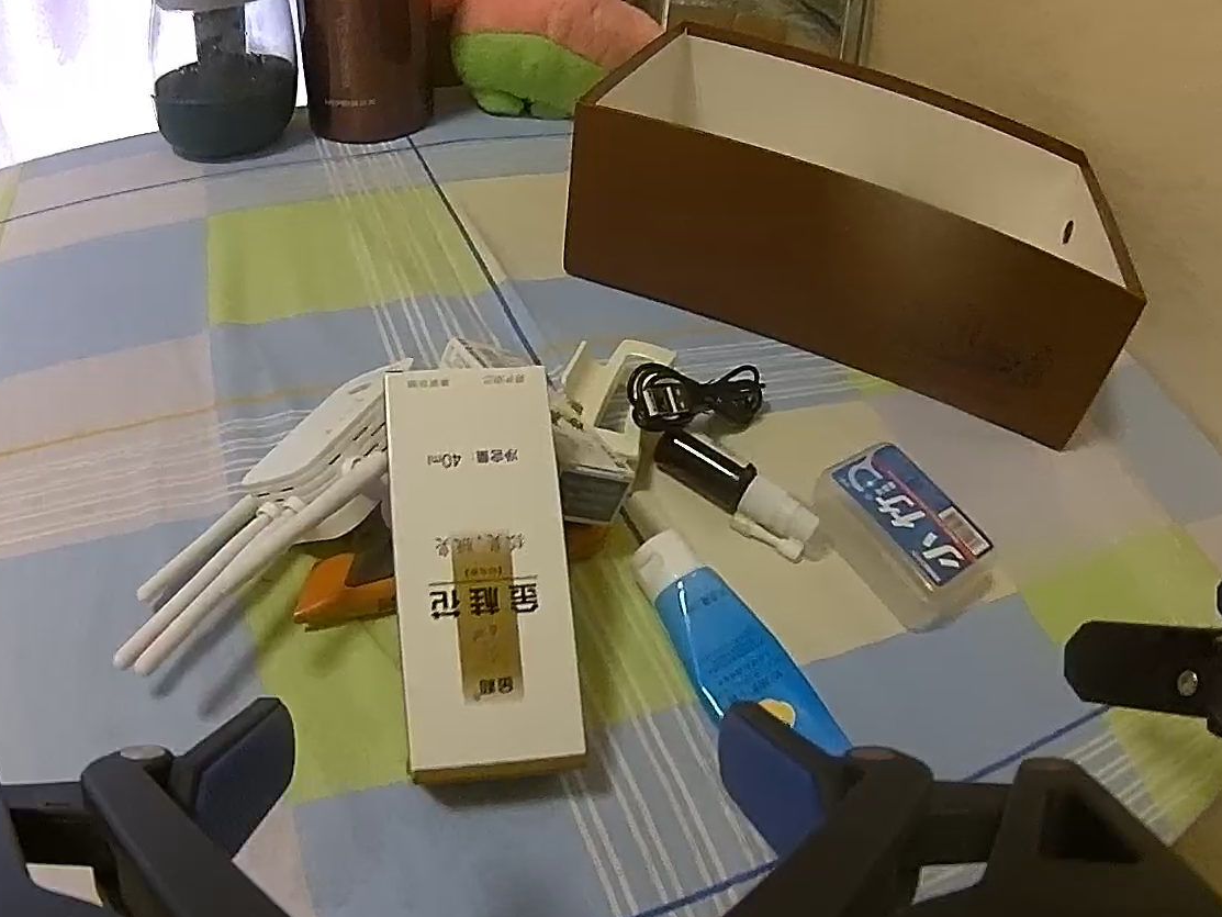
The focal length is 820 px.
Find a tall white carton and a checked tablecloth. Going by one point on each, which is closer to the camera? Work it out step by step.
Tall white carton: at (481, 572), depth ≈ 27.1 cm
Checked tablecloth: at (91, 342), depth ≈ 44.1 cm
Depths: 27.1 < 44.1
Closer: tall white carton
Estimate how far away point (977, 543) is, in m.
0.328
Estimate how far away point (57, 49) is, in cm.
116.7
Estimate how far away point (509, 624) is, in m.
0.269
